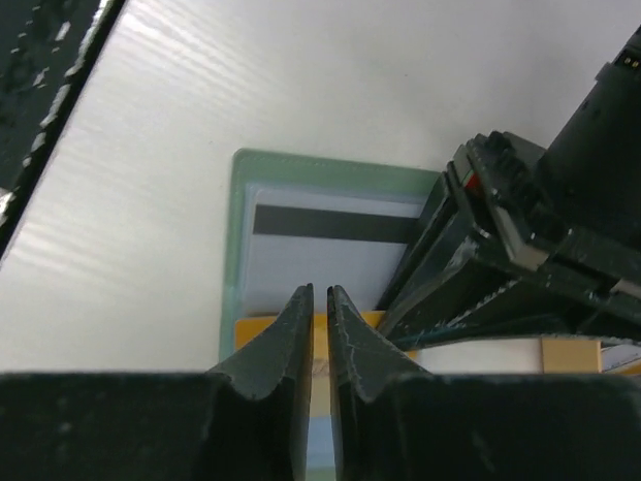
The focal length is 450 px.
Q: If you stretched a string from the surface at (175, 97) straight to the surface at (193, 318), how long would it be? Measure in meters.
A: 0.093 meters
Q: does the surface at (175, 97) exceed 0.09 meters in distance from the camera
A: Yes
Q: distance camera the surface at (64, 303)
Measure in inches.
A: 7.0 inches
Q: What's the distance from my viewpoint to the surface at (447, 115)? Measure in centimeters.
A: 21.9 centimeters
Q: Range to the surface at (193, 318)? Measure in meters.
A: 0.195 meters
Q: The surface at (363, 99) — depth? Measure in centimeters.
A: 20.5 centimeters
